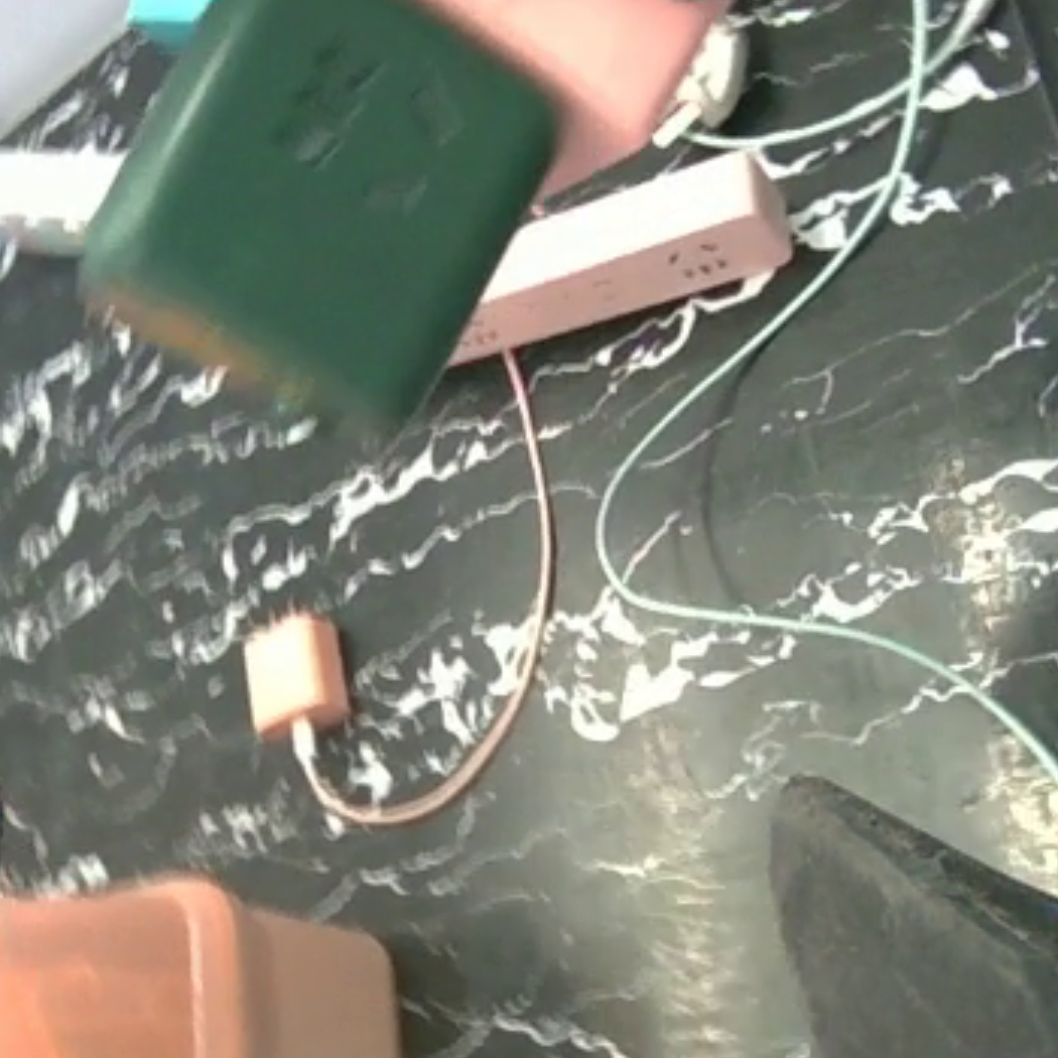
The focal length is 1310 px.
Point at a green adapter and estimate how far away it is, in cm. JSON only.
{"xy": [312, 210], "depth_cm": 19.1}
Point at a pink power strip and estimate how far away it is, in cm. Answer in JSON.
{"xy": [684, 231], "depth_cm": 46.5}
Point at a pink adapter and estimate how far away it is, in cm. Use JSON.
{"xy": [560, 4], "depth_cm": 19.5}
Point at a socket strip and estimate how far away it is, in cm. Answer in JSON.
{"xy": [25, 191], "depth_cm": 71.4}
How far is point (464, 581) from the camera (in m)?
0.55
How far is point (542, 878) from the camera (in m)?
0.50
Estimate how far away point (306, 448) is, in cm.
63.4
